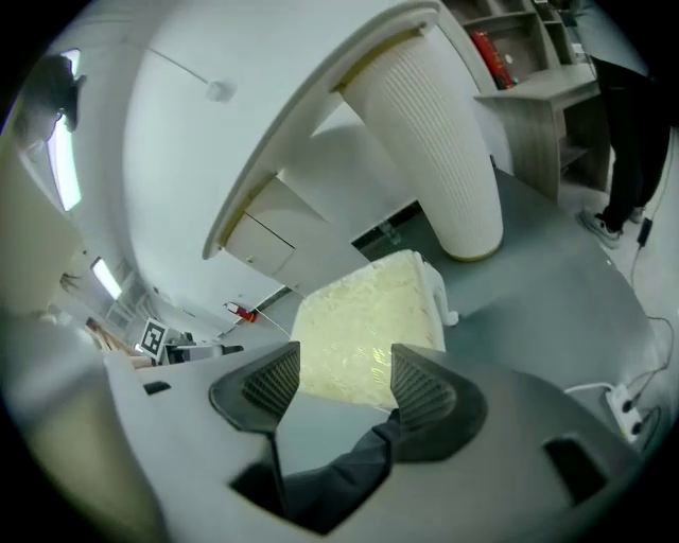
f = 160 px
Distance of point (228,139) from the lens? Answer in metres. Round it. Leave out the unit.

0.45

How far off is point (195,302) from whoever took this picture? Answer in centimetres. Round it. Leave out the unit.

209

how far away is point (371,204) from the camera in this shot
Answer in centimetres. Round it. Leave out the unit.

90

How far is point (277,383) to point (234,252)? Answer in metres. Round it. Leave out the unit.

0.63

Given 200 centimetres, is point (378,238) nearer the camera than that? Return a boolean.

true

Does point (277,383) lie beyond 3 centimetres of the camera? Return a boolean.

true

